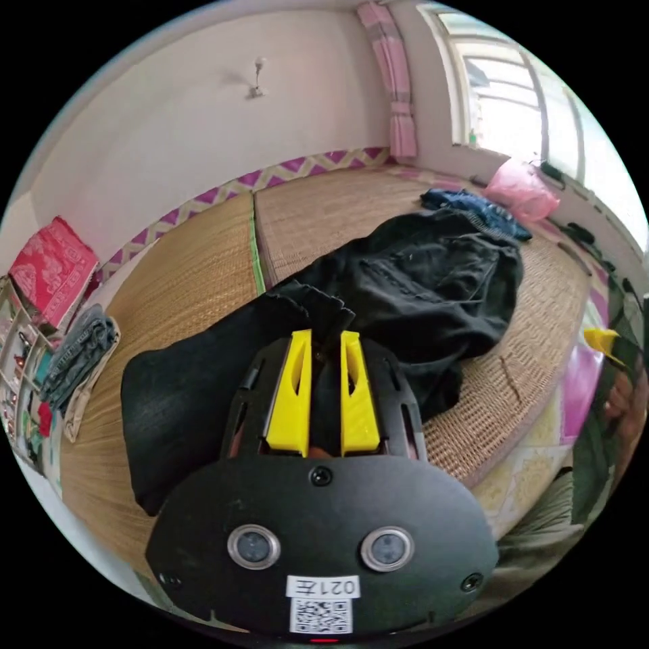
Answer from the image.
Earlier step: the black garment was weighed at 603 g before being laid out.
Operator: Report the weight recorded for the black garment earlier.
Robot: 603 g
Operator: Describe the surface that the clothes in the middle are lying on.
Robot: They are lying on a tan woven mat.
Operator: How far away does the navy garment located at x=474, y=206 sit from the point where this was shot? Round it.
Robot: About 42 centimetres
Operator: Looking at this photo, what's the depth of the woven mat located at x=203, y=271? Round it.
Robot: About 47 centimetres
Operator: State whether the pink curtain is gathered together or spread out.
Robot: Gathered together
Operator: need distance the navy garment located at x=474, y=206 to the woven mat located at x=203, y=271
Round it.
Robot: About 86 centimetres
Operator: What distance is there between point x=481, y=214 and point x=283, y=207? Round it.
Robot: About 77 centimetres
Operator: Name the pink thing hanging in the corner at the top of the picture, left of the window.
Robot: It is a pink curtain.
